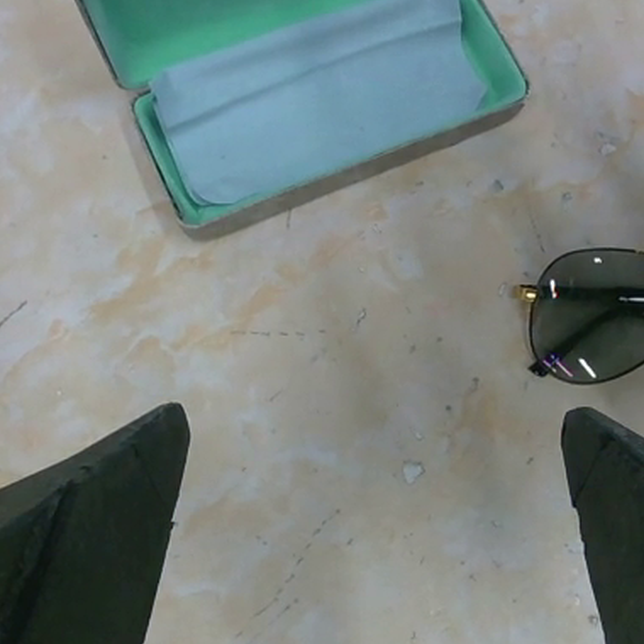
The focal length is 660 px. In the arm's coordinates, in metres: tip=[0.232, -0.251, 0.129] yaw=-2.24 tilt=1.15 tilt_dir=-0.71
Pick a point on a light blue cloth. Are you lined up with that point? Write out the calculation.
Light blue cloth: pixel (266, 114)
Where the gripper would land if lowered straight down: (351, 468)
Error right in the image ≈ -0.038 m
Error up in the image ≈ 0.147 m
Image right, in the arm's axes = (cos(yaw), sin(yaw)) = (cos(-2.24), sin(-2.24)) = (-0.620, -0.784)
Image up, in the arm's axes = (-sin(yaw), cos(yaw)) = (0.784, -0.620)
Move = error right × image right + error up × image up = -0.038 × (-0.620, -0.784) + 0.147 × (0.784, -0.620) = (0.139, -0.061) m
New position = tip + move = (0.232, -0.251) + (0.139, -0.061) = (0.371, -0.312) m
Distance to move = √(0.139² + (-0.061)²) = 0.152 m
Lined up (within 0.02 m)? 0.152 ≥ 0.02, so no
